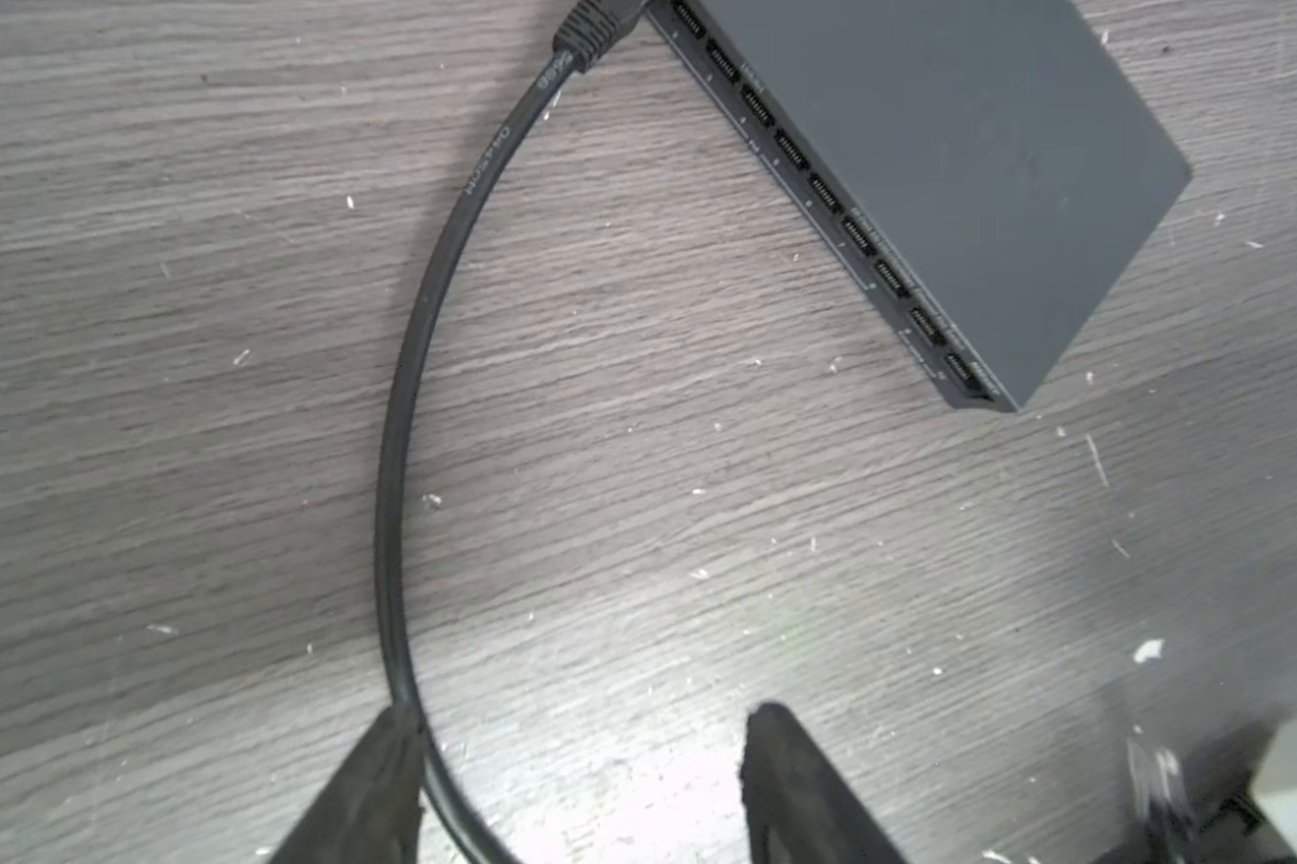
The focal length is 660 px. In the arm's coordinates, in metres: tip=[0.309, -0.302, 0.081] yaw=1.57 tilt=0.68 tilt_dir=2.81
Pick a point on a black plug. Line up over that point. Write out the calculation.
Black plug: pixel (595, 14)
Spot straight below the gripper: (496, 645)
Gap right in the image ≈ 0.019 m
Gap up in the image ≈ 0.144 m
Image right, in the arm's axes = (cos(yaw), sin(yaw)) = (cos(1.57), sin(1.57)) = (0.001, 1.000)
Image up, in the arm's axes = (-sin(yaw), cos(yaw)) = (-1.000, 0.001)
Move = gap right × image right + gap up × image up = 0.019 × (0.001, 1.000) + 0.144 × (-1.000, 0.001) = (-0.144, 0.019) m
Goal = tip + move = (0.309, -0.302) + (-0.144, 0.019) = (0.165, -0.283) m
Distance to move = √((-0.144)² + 0.019²) = 0.145 m
Already lined up (within 0.02 m)? 0.145 ≥ 0.02, so no
